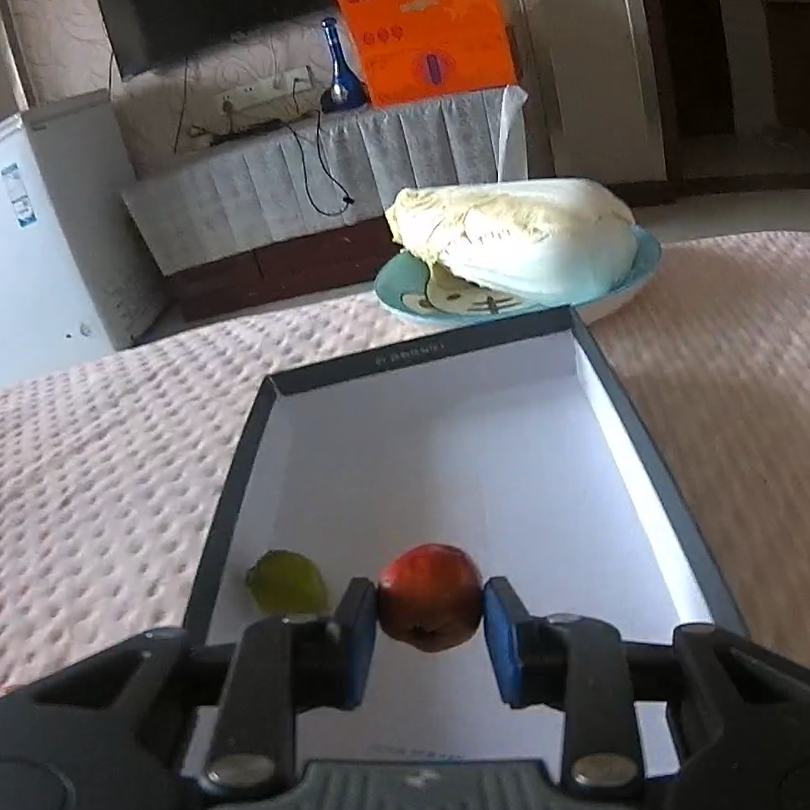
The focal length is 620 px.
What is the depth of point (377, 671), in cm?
21.4
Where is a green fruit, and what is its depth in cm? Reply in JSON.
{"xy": [288, 584], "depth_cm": 23.2}
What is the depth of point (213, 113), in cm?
186.1
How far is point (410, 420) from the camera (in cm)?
33.4
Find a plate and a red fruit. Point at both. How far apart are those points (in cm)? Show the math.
Plate: at (440, 298), depth ≈ 45.7 cm
Red fruit: at (431, 584), depth ≈ 13.5 cm
Offset in the image plane ≈ 14.0 cm
Depth offset = 45.7 − 13.5 = 32.2 cm
Distance = √(offset in the image plane² + depth offset²) = √(14.0² + 32.2²) = 35.1 cm
